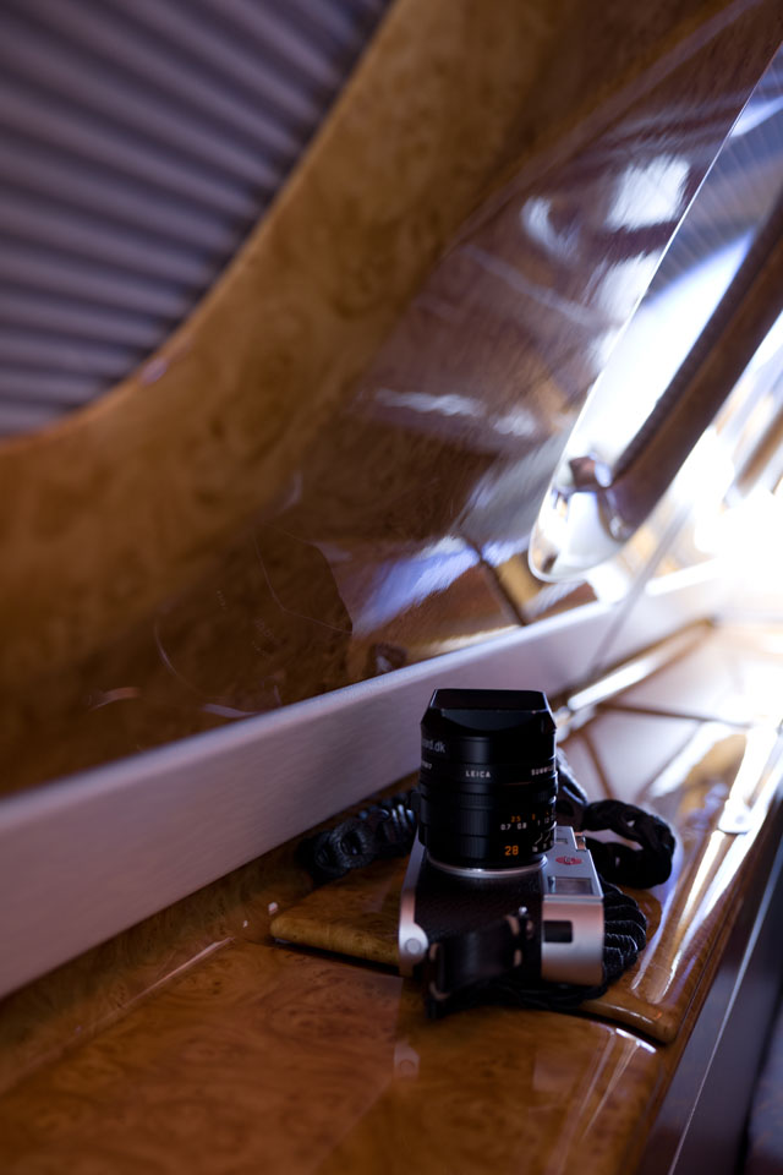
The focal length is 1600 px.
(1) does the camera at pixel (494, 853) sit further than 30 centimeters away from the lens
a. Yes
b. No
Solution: a
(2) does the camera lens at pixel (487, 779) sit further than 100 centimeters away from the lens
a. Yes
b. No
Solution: b
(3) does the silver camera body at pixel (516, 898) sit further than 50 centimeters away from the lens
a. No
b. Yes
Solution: b
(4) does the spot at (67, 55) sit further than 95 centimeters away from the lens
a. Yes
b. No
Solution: b
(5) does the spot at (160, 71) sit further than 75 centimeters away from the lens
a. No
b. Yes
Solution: a
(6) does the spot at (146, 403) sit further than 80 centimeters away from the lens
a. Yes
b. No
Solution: b
